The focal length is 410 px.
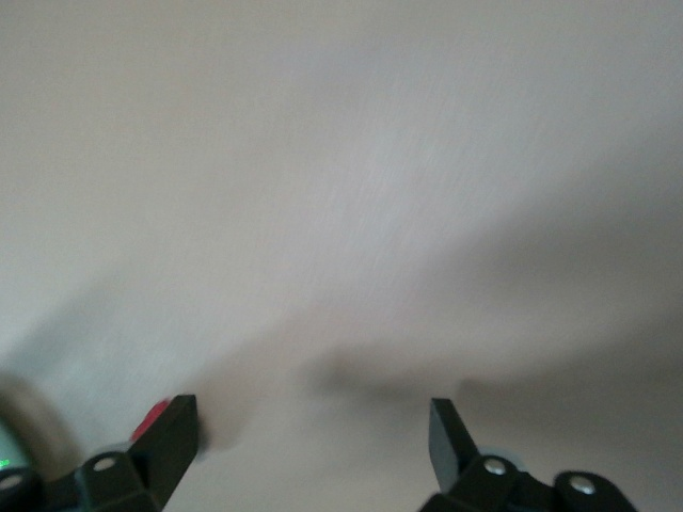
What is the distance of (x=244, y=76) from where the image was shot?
203mm

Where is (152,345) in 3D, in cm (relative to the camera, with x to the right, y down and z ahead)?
(-11.6, 5.3, 24.9)

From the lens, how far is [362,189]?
184mm

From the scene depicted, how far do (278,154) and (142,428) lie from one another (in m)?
0.187

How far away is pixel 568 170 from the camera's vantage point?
150 millimetres

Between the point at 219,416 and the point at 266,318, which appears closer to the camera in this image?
the point at 266,318

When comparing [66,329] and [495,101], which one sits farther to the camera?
[66,329]

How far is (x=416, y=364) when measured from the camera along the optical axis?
0.596 feet

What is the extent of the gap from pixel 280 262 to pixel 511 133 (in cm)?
11.8

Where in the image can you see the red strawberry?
(153, 418)

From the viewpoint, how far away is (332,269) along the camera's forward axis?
19.4 cm

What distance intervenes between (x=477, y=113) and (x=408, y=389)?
0.395 feet

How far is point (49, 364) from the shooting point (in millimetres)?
296

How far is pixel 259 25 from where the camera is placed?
0.197m

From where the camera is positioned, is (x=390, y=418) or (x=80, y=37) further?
(x=80, y=37)

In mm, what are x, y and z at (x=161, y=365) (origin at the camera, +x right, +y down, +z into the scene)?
(-110, 65, 248)

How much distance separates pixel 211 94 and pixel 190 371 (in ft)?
0.506

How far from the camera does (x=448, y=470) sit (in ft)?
0.398
